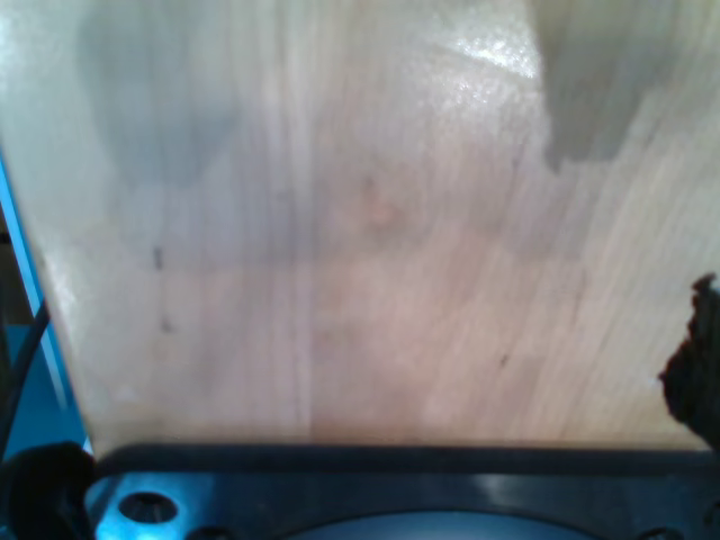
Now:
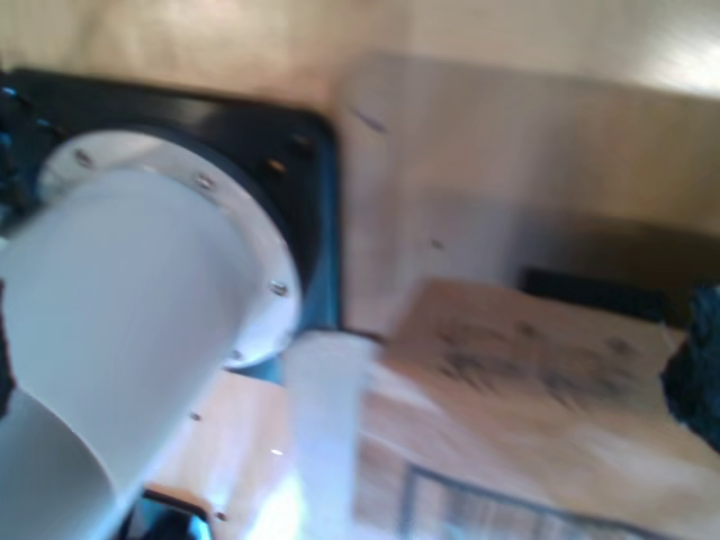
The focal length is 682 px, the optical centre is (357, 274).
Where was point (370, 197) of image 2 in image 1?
out of view
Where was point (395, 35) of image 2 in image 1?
out of view
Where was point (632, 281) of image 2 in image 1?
out of view
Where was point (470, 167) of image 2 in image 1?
out of view
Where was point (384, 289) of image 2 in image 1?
out of view
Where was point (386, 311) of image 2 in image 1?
out of view
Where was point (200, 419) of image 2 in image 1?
out of view
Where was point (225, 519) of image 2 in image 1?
out of view
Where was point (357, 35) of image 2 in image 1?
out of view
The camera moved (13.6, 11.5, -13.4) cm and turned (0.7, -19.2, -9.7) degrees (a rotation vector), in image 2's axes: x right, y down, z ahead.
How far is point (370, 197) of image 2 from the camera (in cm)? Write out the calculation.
In image 1: out of view, so can't triangulate
Depth: about 25.7 cm
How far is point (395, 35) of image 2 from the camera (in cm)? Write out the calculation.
In image 1: out of view, so can't triangulate
Depth: about 21.7 cm
